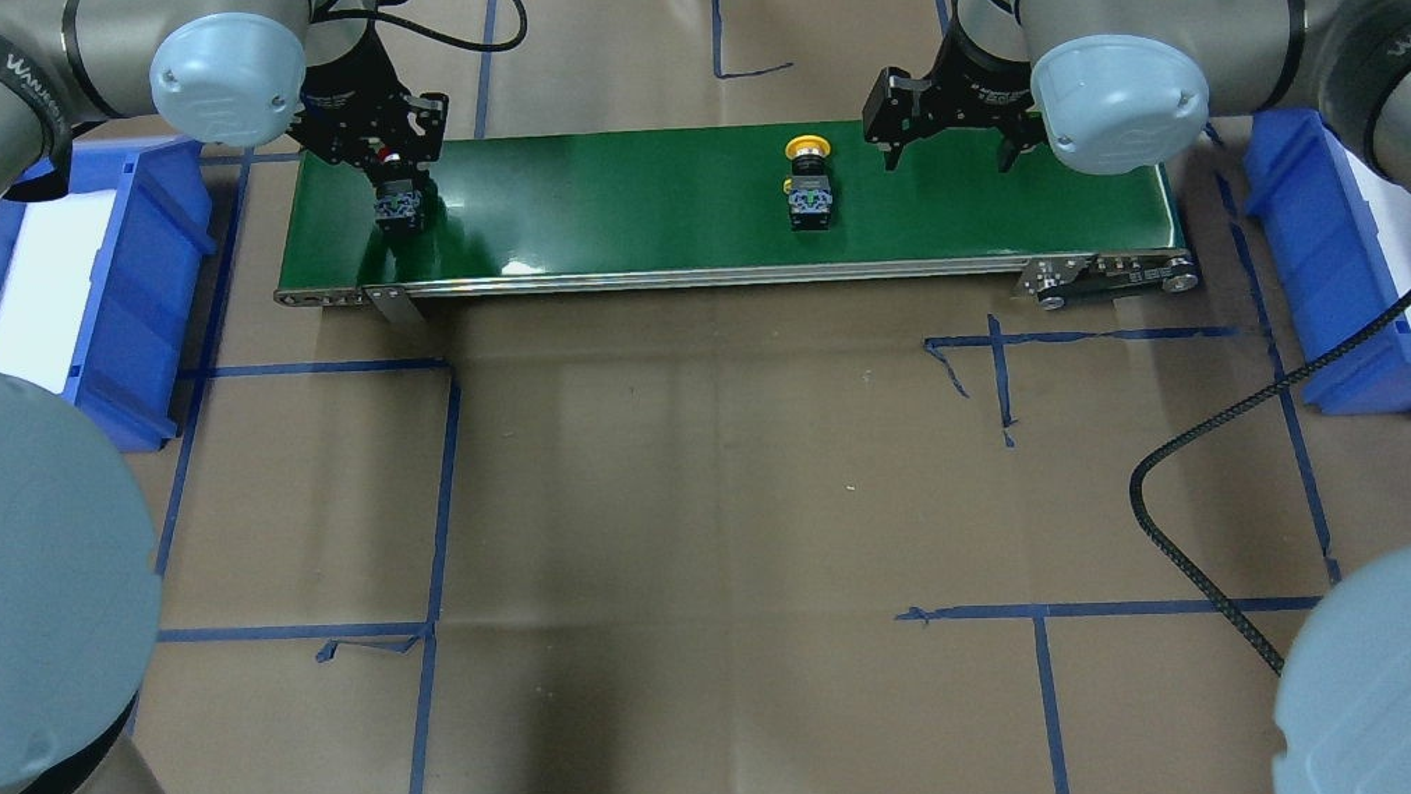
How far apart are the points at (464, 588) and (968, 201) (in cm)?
54.6
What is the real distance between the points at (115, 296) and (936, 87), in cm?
68.2
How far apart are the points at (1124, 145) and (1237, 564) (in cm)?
45.5
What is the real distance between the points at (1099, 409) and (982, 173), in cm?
23.0
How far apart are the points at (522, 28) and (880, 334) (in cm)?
51.7
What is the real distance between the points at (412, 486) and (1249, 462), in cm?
71.4
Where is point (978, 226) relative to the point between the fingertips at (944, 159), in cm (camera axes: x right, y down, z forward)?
4.2, 4.7, 5.4
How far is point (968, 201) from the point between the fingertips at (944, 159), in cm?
8.4
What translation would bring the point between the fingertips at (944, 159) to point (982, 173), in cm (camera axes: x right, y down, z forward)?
5.3, -0.4, 7.6
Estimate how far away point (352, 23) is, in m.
0.671
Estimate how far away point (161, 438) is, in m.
0.868
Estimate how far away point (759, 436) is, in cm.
85.1
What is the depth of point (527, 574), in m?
0.806
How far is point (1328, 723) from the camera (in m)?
0.240
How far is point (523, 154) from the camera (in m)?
0.901
